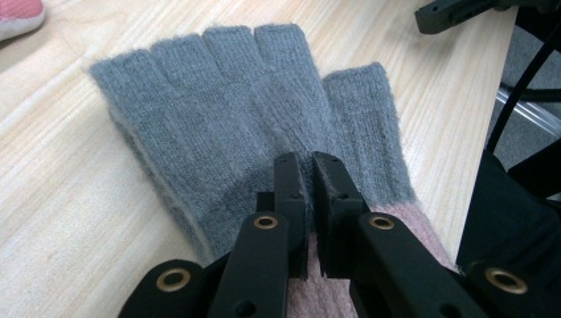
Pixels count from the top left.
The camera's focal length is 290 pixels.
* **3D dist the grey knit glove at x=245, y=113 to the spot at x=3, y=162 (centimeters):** 10.9
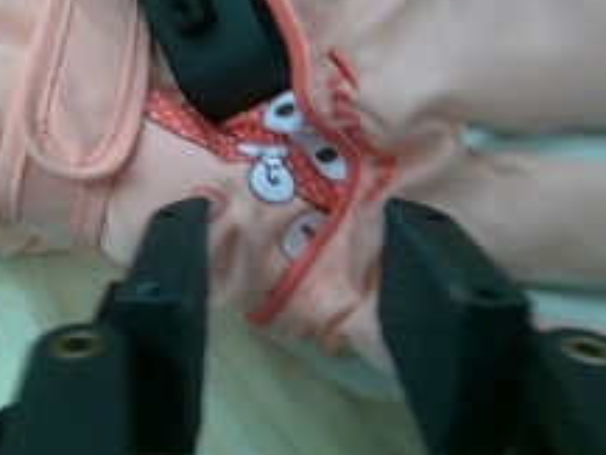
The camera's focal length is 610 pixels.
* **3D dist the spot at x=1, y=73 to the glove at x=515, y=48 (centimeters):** 10.2
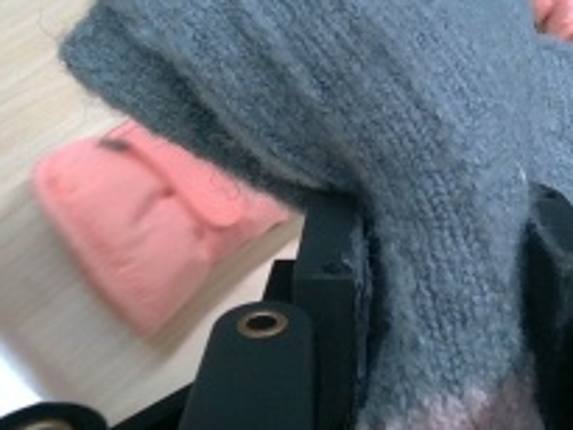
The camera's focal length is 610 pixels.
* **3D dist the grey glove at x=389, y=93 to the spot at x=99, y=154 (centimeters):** 22.0
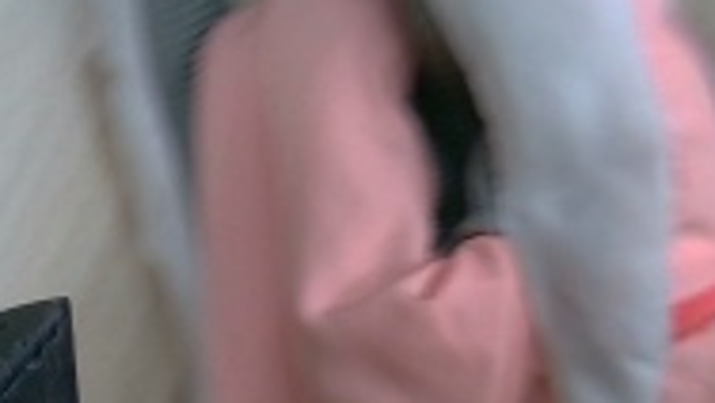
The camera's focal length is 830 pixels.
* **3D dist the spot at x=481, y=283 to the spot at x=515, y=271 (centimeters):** 0.4
